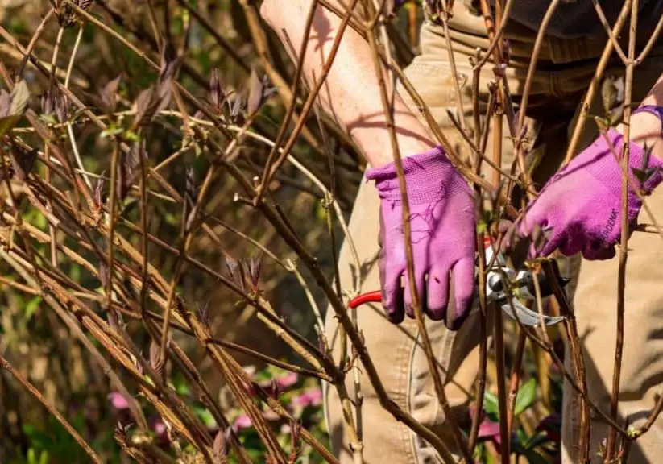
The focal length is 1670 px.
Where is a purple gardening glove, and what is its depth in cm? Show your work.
Location: (428, 238)
Opposite edges: (420, 154), (432, 318)
Span in the image = √((432 − 420)² + (318 − 154)²) = 164 px
True span ≈ 16.5 cm
Depth = focal length × true span ÷ span in the image = 1670 × 16.5 ÷ 164 = 168.0 cm
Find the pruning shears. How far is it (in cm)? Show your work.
Location: (501, 290)
Opposite edges: (353, 298), (564, 285)
Span in the image = √((564 − 353)² + (298 − 285)²) = 211 px
True span ≈ 21.0 cm
Depth = focal length × true span ÷ span in the image = 1670 × 21.0 ÷ 211 = 166.2 cm
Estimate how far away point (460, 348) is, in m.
2.066
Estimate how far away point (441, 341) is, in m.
2.034
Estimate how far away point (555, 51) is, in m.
1.935
